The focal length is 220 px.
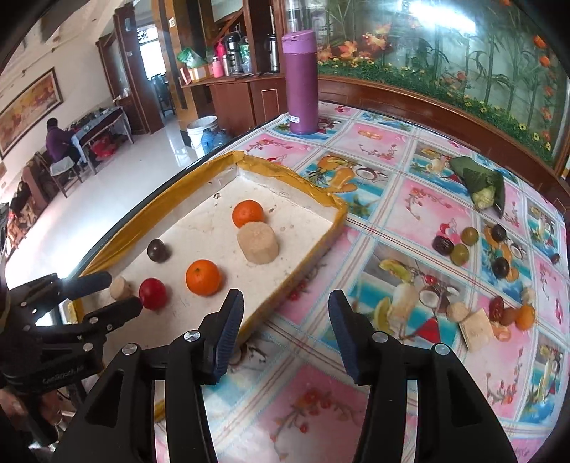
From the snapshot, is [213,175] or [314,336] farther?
[213,175]

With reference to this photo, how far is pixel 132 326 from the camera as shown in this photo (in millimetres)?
180

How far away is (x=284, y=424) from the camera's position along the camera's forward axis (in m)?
0.125

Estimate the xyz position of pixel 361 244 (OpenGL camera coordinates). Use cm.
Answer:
(8.5, -0.8, -22.7)

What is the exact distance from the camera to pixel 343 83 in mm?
970

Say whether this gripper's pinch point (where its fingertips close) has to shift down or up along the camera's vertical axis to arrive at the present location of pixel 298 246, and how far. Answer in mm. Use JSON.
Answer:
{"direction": "up", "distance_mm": 27}

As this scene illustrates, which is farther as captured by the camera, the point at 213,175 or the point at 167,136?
the point at 167,136

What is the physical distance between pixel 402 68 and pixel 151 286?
134.6 centimetres

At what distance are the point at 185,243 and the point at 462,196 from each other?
1.380ft

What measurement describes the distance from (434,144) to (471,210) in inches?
7.19

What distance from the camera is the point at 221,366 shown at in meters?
0.071

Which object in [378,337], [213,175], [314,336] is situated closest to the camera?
[378,337]

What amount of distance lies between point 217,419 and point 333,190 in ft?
0.962

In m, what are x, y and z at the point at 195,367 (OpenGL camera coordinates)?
(-0.031, -0.046, -0.063)

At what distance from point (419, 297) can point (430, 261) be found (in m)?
0.050

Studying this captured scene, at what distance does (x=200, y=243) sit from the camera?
24.5cm

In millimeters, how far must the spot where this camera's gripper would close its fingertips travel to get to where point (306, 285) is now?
78

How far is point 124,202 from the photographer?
1.663 metres

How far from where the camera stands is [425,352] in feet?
0.217

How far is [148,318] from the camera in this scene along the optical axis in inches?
7.33

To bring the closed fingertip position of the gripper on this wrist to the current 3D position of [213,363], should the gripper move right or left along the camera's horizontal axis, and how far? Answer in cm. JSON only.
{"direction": "left", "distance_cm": 2.6}

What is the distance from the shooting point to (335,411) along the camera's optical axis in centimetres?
12.8

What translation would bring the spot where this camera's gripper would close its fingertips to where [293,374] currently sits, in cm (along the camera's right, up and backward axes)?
(0.7, -7.4, -2.3)

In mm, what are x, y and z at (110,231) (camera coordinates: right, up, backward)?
(-283, 10, -277)

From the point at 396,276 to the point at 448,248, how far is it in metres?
0.077

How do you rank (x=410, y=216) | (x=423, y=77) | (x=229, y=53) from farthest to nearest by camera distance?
1. (x=229, y=53)
2. (x=423, y=77)
3. (x=410, y=216)

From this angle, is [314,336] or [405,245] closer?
[314,336]
